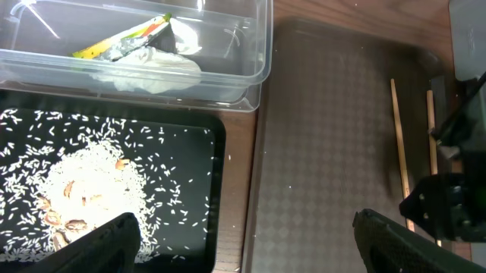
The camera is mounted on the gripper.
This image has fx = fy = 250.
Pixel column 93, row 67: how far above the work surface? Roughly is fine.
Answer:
approx. 10 centimeters
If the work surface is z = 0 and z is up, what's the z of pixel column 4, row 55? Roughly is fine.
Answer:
approx. 10 centimeters
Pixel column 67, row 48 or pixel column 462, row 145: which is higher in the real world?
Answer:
pixel column 462, row 145
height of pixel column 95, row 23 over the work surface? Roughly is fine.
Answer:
approx. 0 centimeters
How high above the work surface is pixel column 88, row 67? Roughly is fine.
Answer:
approx. 10 centimeters
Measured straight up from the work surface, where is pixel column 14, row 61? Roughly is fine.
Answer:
approx. 10 centimeters
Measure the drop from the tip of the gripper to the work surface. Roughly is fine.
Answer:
approx. 22 centimeters
